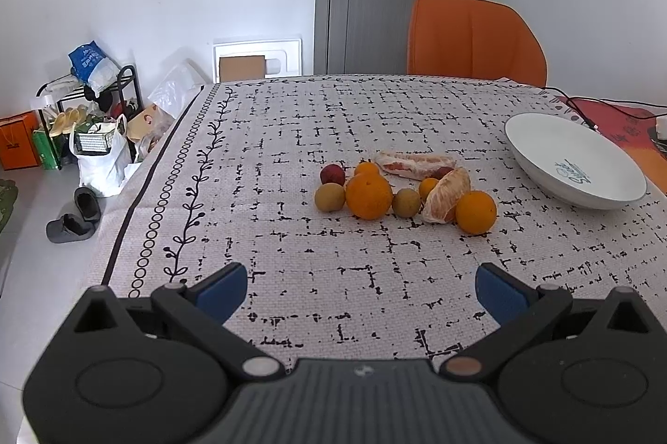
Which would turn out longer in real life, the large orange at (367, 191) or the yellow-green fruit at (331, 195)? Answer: large orange
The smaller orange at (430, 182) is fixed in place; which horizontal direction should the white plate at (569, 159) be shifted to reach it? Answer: left
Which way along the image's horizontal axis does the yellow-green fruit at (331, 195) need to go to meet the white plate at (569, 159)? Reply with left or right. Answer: right
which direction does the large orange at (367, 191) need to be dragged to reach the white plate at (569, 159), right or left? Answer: right
